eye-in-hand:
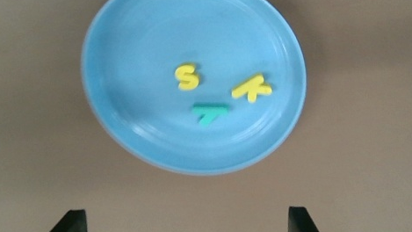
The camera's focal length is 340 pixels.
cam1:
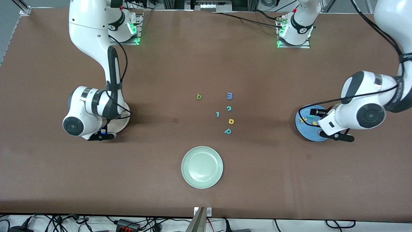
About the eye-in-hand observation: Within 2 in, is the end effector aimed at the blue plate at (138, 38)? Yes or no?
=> No
